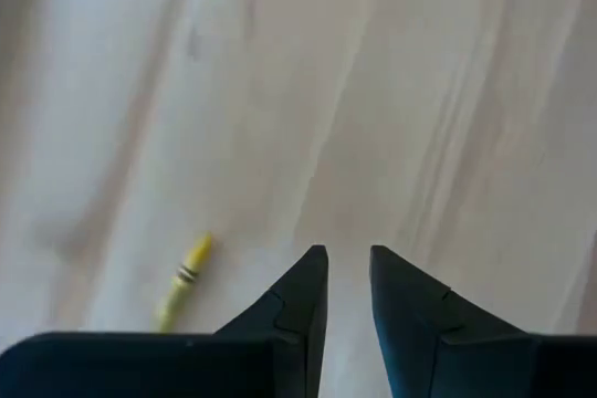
the yellow crayon seen at (x=188, y=271) forward separation from the jaw tips along the gripper's axis - 6.1 centimeters
the yellow crayon seen at (x=188, y=271) horizontal offset from tool tip - left: 7.6 centimeters
